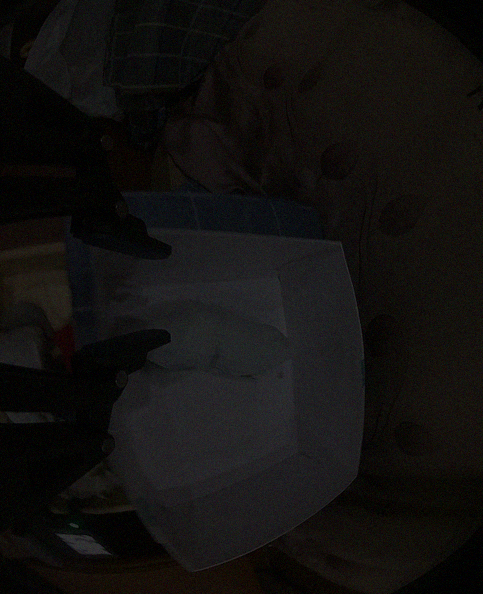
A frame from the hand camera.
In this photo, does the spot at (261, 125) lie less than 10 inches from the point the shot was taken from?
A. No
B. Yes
A
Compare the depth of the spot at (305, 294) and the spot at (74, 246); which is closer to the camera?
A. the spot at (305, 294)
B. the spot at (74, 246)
B
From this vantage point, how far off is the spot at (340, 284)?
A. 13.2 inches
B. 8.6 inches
B
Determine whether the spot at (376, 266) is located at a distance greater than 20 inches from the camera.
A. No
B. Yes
A
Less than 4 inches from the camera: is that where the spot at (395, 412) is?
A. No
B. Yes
A
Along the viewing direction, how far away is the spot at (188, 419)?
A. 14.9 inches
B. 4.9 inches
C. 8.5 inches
C
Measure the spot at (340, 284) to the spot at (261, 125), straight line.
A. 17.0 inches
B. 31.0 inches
A
